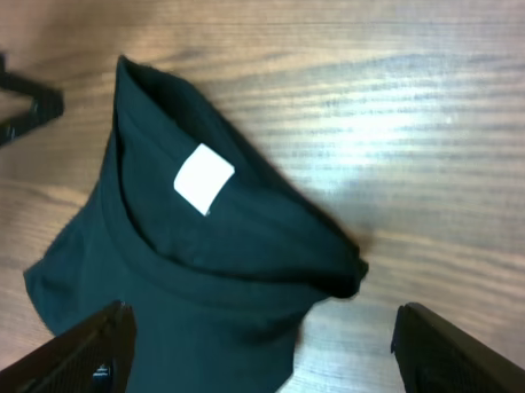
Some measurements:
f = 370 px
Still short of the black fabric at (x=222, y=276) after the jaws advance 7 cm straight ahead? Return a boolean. True
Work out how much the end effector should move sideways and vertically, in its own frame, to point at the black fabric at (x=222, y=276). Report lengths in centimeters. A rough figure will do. Move the gripper 3 cm to the left and 10 cm down.
